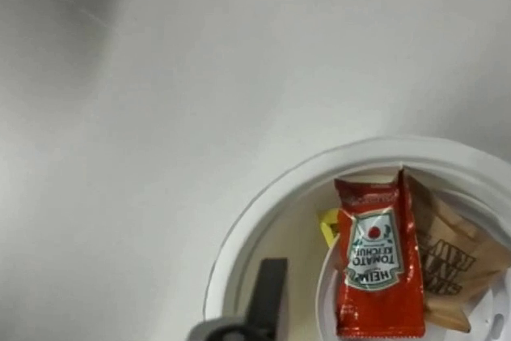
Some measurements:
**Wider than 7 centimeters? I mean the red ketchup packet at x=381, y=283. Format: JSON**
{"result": false}

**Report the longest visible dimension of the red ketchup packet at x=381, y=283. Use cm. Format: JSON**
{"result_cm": 5.9}

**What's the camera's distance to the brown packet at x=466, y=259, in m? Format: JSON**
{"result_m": 0.234}

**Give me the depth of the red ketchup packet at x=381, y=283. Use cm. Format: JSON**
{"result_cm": 22.9}

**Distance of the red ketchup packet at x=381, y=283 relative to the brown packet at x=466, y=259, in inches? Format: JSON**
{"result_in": 1.4}

